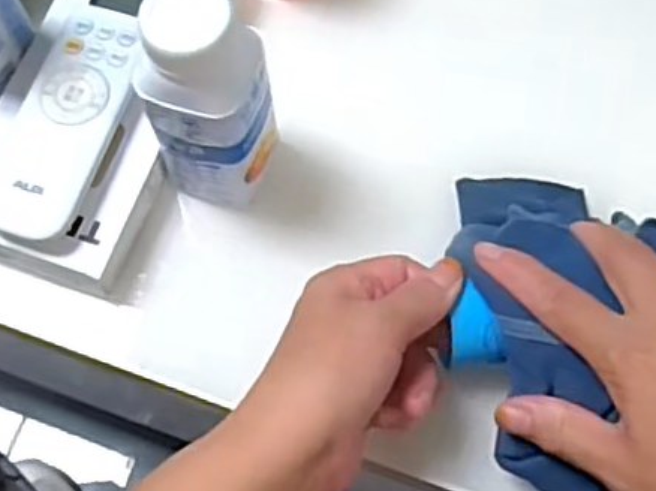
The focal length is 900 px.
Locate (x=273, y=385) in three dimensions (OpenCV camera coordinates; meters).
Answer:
(-0.022, 0.054, 0.356)

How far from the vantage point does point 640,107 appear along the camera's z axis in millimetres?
552

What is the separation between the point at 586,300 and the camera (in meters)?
0.365

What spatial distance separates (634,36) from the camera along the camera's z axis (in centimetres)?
54.8

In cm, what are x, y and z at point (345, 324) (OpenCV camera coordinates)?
(0.7, 3.1, 36.3)

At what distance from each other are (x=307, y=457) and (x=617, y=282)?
0.473ft

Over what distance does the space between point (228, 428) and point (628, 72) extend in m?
0.349

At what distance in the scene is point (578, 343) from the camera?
0.365 meters

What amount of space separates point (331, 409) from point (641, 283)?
0.437 ft

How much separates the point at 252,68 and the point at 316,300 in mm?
102

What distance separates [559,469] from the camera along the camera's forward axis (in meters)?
0.392

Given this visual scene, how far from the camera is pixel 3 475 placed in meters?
0.538

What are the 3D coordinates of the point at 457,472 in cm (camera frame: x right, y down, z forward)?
(5.8, 10.2, 42.3)

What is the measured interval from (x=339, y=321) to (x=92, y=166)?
0.492 ft

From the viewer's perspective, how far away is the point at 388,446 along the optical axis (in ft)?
1.381

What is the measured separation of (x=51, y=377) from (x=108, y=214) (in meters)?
0.404

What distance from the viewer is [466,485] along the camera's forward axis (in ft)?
1.384

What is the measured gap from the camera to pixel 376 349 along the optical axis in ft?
1.158
